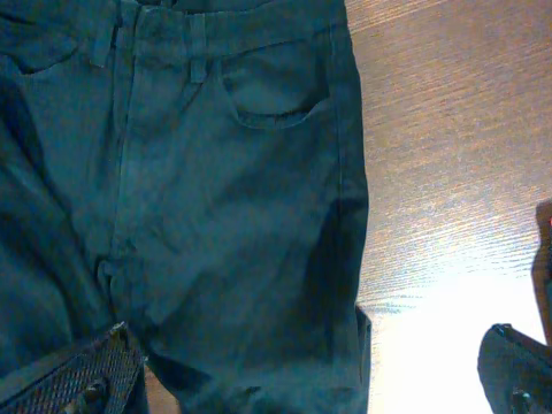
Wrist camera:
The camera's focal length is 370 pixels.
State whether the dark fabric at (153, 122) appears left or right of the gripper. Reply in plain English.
left
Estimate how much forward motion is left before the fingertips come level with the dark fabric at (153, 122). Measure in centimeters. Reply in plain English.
Around 27.8 centimetres to go.
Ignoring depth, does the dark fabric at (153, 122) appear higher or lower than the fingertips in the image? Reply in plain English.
The dark fabric at (153, 122) is higher in the image.
